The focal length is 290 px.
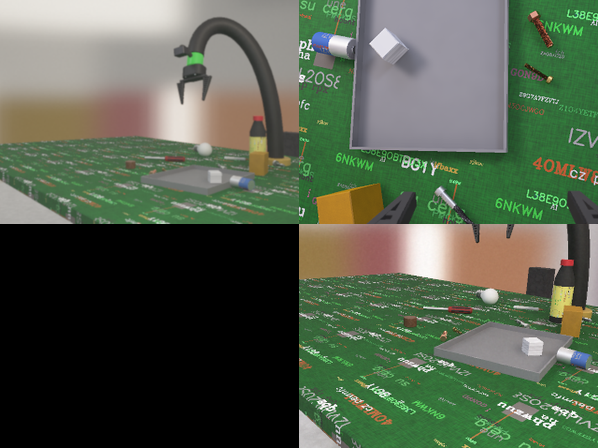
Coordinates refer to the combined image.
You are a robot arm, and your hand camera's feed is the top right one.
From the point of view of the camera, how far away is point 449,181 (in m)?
0.335

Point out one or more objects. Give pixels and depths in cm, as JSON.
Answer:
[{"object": "cube", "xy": [388, 46], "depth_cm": 34.2}, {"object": "block", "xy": [346, 214], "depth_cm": 30.5}, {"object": "bolt", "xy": [453, 205], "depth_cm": 32.1}, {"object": "tray", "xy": [439, 59], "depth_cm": 35.0}]

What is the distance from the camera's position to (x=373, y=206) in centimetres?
33.8

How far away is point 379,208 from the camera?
34.7cm

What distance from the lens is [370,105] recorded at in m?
0.372

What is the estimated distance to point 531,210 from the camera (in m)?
0.304

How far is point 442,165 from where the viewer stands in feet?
1.114
